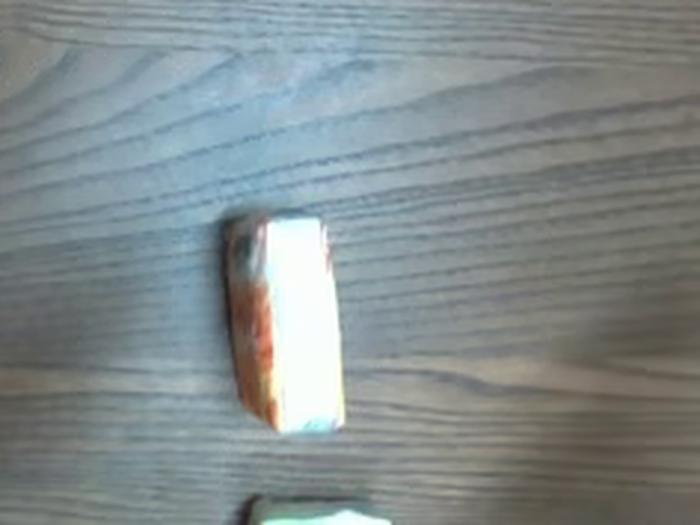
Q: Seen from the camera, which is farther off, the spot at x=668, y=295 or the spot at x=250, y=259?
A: The spot at x=668, y=295 is the farther one.
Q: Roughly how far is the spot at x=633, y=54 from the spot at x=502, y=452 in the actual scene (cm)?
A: roughly 17.2 cm
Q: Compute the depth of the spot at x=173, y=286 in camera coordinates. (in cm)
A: Close to 37.1 cm.
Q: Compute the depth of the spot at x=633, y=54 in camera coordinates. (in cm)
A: It's about 42.2 cm away.
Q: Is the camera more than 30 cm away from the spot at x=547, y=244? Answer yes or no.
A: yes
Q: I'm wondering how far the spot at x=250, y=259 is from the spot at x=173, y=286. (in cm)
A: Roughly 4.9 cm.
